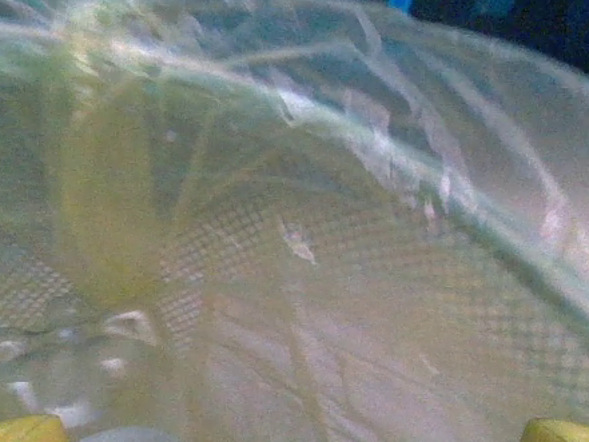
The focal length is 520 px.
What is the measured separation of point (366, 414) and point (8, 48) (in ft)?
0.41

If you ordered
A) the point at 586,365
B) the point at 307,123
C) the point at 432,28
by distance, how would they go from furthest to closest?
1. the point at 432,28
2. the point at 307,123
3. the point at 586,365

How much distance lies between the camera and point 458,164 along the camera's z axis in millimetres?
103

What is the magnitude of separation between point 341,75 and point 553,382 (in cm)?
7.4

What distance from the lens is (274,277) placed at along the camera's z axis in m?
0.14

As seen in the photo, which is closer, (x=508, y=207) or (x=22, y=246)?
(x=508, y=207)

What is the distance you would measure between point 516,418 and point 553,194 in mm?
45

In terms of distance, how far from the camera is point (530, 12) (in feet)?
1.30

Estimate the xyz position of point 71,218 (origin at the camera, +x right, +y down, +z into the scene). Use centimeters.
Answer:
(-6.2, -0.1, 14.3)

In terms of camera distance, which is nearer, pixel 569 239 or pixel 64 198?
pixel 569 239

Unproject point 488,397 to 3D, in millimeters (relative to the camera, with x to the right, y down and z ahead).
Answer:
(41, 37, 107)

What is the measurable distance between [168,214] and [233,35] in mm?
49

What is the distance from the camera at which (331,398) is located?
149mm

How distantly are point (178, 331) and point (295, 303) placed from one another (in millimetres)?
54

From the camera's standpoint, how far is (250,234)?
0.446 feet

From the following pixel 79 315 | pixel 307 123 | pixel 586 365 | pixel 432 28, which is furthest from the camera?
pixel 432 28

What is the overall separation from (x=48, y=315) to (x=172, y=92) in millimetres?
96

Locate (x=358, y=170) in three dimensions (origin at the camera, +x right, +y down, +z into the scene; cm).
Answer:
(1.4, -1.1, 11.4)

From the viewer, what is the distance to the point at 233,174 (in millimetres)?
127

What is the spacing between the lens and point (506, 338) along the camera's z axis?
101 millimetres

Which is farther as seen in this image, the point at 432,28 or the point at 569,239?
the point at 432,28

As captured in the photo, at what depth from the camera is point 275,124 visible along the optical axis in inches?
4.63

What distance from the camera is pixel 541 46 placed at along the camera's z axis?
42.8cm
